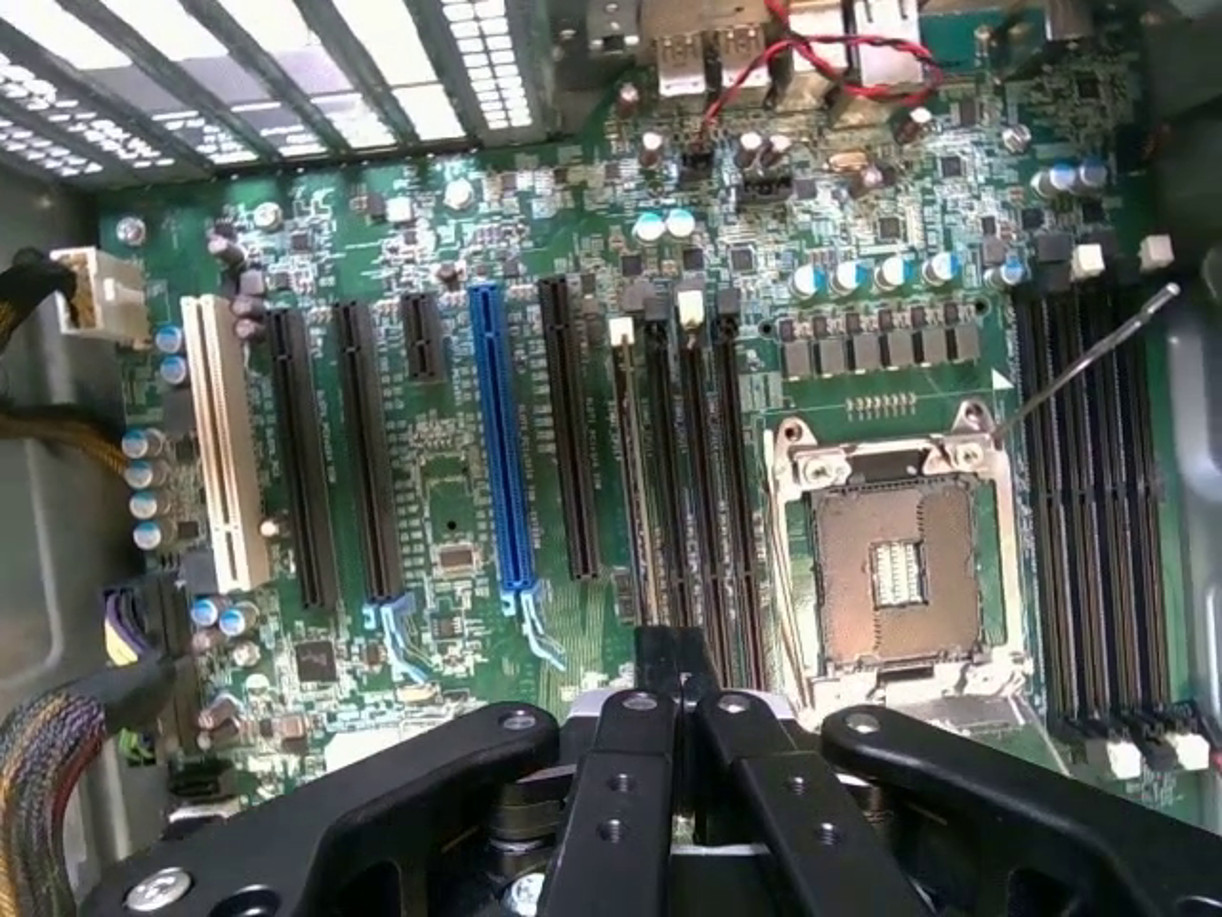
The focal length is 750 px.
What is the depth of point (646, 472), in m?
0.230
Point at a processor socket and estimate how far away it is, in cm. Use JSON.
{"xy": [892, 574], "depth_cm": 23.3}
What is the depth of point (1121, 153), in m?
0.229
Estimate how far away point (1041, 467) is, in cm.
22.7
